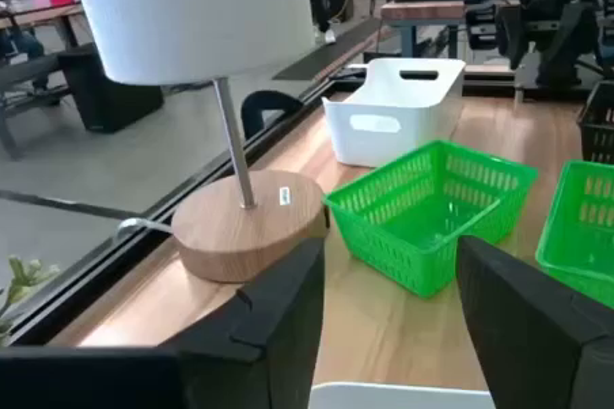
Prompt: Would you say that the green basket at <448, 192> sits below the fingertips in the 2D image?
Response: No

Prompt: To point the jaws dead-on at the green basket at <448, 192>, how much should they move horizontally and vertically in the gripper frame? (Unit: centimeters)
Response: 8.3 to the right; 10.9 down

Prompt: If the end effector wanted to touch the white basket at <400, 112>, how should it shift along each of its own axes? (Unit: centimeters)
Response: 3.4 to the right; 3.4 down; 36.2 forward

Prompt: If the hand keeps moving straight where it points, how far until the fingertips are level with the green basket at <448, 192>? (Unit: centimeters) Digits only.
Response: 32.4

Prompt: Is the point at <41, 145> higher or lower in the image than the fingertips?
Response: Higher

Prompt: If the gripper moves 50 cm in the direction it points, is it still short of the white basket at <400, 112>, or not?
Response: No

